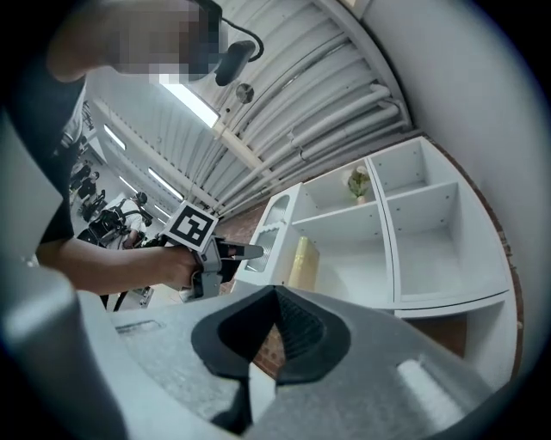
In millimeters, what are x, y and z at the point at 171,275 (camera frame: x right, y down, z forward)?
(-168, 92, 166)

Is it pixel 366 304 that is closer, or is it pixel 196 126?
pixel 366 304

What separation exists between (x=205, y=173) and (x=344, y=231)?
308.8 centimetres

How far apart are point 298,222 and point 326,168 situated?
41.27 inches

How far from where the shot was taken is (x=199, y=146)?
208.7 cm

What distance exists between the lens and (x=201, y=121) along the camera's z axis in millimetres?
1296

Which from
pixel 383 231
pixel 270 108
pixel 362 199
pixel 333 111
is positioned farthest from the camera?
pixel 270 108

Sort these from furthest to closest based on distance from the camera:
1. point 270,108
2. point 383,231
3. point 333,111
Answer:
point 270,108 → point 333,111 → point 383,231

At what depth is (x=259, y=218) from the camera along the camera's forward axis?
1.818 metres

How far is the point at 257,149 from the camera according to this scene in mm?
1821

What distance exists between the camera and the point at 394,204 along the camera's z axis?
34.3 centimetres

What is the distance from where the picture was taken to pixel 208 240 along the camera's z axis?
191 mm

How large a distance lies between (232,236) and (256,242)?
1.537 m

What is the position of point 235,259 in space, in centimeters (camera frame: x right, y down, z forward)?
(-7.5, 7.5, 22.7)

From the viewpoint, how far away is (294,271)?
46.4 centimetres

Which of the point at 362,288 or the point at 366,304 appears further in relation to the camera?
the point at 362,288

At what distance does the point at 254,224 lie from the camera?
182.1 centimetres

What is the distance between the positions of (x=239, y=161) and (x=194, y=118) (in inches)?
43.00

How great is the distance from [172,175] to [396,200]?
418.5 centimetres

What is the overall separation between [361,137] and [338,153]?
262 mm

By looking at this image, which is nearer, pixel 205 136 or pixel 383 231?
pixel 383 231

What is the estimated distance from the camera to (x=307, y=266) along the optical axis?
50.1 centimetres

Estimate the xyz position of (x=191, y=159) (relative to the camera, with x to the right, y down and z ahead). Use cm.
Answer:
(-187.2, -131.0, 243.1)
